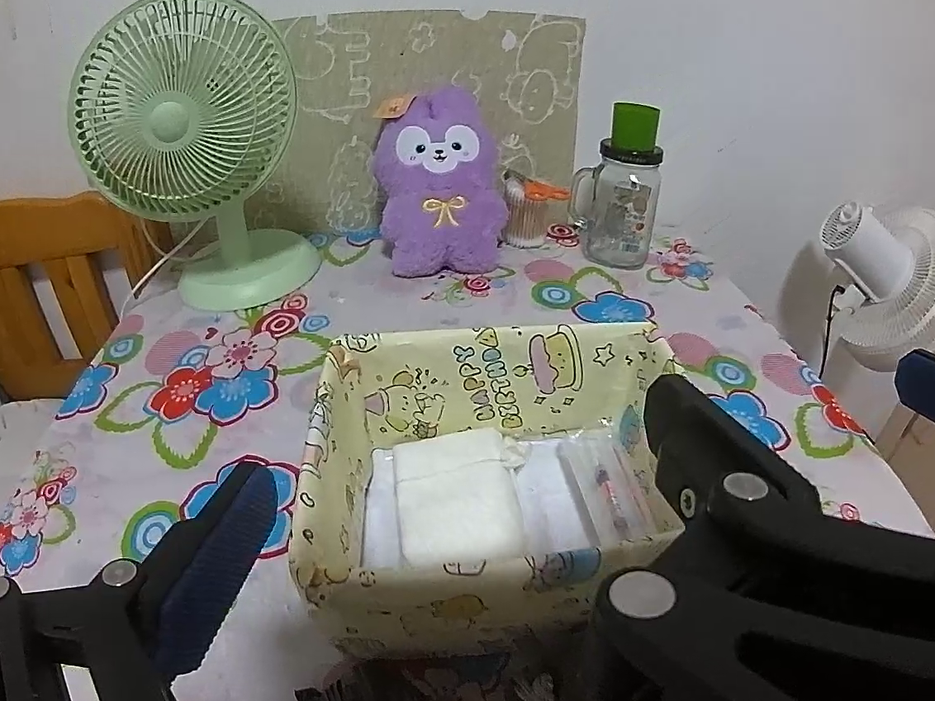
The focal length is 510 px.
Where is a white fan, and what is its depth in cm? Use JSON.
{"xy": [906, 262], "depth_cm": 58.3}
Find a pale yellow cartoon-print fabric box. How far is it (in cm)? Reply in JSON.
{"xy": [391, 389], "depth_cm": 30.2}
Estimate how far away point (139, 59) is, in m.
0.31
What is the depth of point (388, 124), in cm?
54.9
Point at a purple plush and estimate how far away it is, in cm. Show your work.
Position in the image: (433, 162)
Endpoints: (385, 190), (494, 176)
Size in pixels = √((494 - 385)² + (190 - 176)²) = 110 px
Actual size ≈ 12.3 cm
Depth = focal length × actual size / size in pixels = 510 × 12.3 / 110 = 57.0 cm
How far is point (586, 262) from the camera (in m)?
0.59
